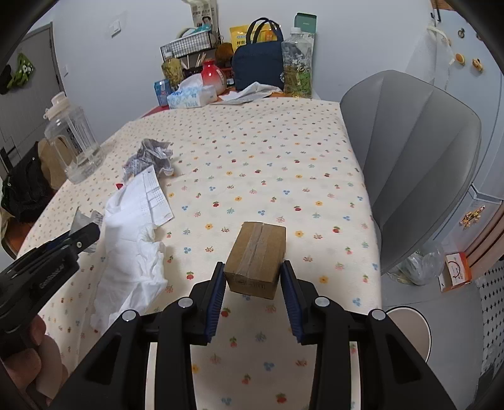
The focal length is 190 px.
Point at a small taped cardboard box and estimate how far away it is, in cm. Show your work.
Pixel: (260, 246)
Edges: (246, 295), (264, 223)
Apparent span = sqrt((264 - 246)**2 + (295 - 223)**2) = 74 px
Physical span ~ 5.0 cm
Depth = focal length * physical span / apparent span = 190 * 5.0 / 74 = 12.8 cm
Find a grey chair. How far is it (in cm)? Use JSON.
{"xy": [409, 164], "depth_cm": 37.2}
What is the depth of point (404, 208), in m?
0.391
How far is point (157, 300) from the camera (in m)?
0.145
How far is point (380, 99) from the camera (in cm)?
40.6
